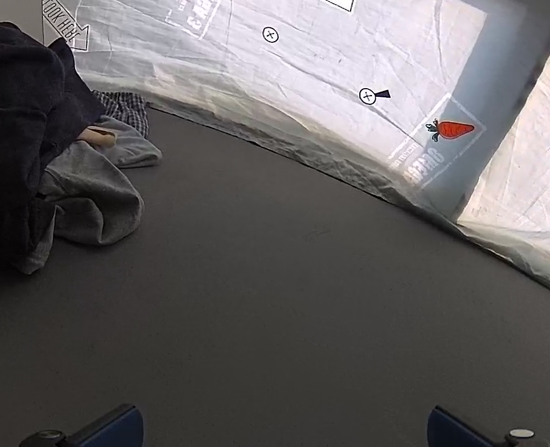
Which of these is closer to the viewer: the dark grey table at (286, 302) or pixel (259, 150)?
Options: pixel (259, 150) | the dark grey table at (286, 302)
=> the dark grey table at (286, 302)
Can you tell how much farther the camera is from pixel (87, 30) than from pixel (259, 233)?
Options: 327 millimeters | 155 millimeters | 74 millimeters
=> 155 millimeters
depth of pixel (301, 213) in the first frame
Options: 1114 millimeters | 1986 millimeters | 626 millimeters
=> 626 millimeters
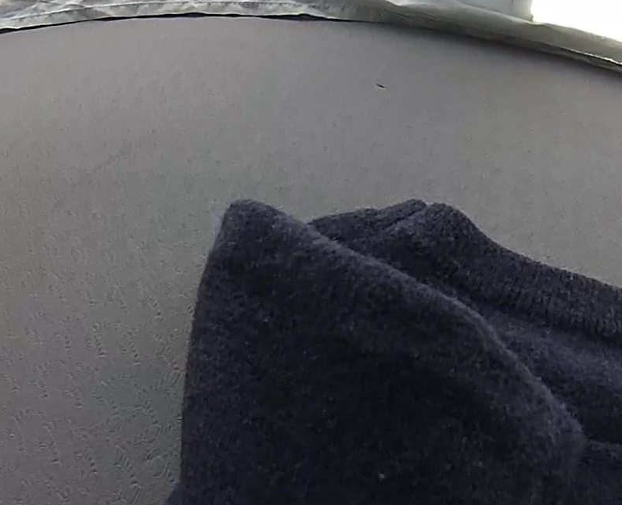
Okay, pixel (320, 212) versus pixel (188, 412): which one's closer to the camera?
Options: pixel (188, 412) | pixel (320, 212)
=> pixel (188, 412)
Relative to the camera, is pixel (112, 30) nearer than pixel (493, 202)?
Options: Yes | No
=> No
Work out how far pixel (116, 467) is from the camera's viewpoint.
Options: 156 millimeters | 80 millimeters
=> 156 millimeters
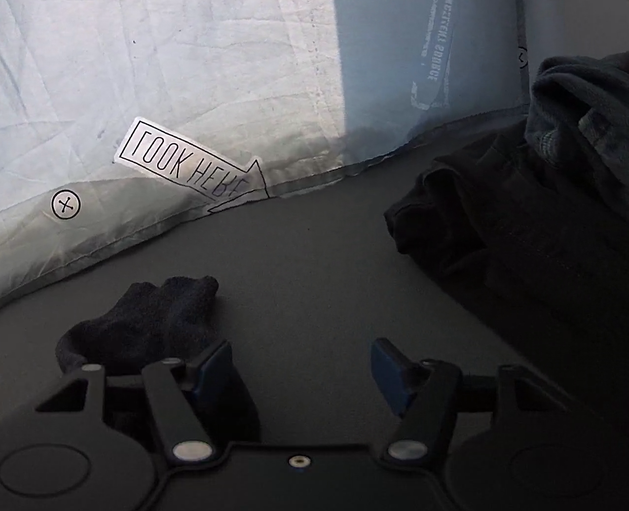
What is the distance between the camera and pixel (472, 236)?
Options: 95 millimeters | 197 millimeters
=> 197 millimeters
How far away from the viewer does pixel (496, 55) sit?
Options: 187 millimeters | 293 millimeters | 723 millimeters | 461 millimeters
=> 293 millimeters
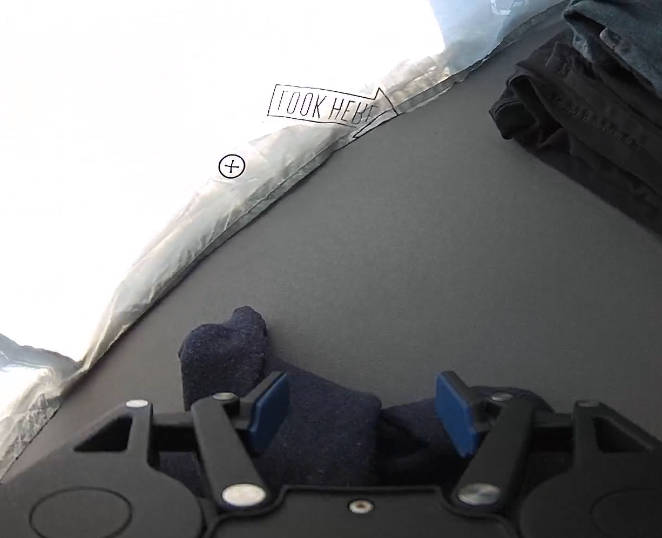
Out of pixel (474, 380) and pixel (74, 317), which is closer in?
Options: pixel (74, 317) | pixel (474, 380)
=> pixel (474, 380)
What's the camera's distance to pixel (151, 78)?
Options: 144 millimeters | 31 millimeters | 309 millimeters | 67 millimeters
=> 309 millimeters
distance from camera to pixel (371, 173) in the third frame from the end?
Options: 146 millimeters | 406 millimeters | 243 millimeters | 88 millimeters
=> 243 millimeters
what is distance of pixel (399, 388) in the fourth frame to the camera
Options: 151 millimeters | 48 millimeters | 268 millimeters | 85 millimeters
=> 268 millimeters
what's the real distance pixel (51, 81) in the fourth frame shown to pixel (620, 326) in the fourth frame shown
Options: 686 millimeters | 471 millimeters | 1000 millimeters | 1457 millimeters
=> 471 millimeters
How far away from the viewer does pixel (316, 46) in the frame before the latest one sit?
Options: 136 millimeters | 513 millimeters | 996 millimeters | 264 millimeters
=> 264 millimeters
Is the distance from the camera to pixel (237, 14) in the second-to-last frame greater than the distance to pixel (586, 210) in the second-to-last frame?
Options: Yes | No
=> Yes
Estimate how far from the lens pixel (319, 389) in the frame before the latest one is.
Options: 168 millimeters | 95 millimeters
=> 168 millimeters
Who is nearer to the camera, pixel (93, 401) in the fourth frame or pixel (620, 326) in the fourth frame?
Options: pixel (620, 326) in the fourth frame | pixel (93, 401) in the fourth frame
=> pixel (620, 326) in the fourth frame
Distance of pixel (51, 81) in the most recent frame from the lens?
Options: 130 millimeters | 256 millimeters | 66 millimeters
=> 256 millimeters
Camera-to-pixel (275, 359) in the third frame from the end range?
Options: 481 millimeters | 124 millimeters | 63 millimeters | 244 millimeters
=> 124 millimeters
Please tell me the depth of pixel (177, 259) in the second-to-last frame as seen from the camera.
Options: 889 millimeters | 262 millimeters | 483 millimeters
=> 262 millimeters
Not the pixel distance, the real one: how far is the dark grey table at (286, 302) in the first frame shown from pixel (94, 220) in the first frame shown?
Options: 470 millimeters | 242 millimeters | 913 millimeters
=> 242 millimeters
